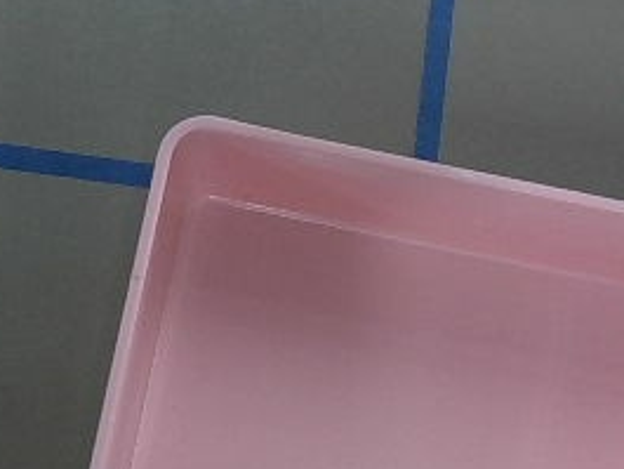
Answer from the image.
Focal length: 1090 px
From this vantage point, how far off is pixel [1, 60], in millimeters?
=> 433
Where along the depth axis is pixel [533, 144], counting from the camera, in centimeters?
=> 46.0
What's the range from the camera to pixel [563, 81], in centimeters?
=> 46.4
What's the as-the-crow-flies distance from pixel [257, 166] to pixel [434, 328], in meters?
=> 0.112
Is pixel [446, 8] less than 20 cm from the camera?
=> no
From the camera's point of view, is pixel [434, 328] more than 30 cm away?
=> yes
